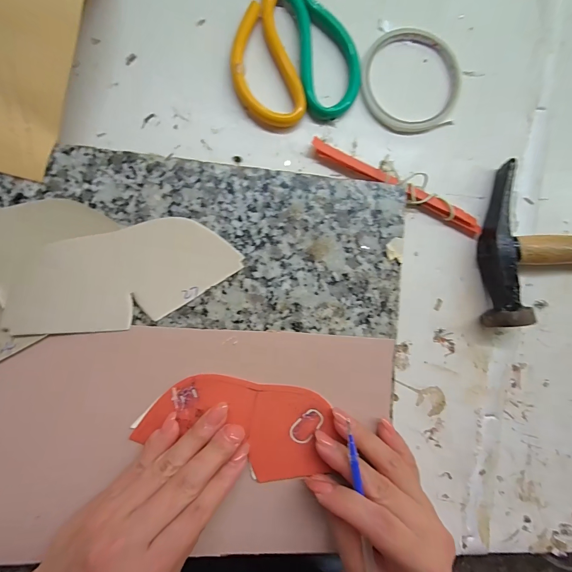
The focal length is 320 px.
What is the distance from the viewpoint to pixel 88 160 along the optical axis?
0.724ft

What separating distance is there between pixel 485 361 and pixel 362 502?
6.59 inches

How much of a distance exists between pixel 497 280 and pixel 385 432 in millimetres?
153

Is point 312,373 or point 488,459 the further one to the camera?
point 488,459

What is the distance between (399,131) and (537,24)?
6.68 inches

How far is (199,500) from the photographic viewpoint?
0.194 meters

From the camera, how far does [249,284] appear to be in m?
0.232

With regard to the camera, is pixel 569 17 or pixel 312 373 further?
pixel 569 17

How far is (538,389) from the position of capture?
0.288 metres

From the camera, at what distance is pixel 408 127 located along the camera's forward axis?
0.277 meters

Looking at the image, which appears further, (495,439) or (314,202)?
(495,439)

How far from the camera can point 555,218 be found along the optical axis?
0.965 ft

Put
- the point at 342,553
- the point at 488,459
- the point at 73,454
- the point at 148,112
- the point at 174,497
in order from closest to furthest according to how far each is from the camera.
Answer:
the point at 174,497 → the point at 342,553 → the point at 148,112 → the point at 488,459 → the point at 73,454

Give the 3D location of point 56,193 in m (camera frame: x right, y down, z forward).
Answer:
(-0.157, -0.063, 0.218)

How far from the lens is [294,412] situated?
232 millimetres

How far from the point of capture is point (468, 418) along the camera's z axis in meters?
0.277

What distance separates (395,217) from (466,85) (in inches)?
5.84

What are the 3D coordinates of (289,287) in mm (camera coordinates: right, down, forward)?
(2, 1, 237)

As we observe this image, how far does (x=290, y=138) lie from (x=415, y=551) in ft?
0.969

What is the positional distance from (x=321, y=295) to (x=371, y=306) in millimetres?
40

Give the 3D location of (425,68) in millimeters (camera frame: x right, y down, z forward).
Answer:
(122, -191, 280)

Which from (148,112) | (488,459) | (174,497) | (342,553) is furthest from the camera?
(488,459)

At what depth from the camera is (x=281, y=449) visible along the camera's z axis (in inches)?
9.08
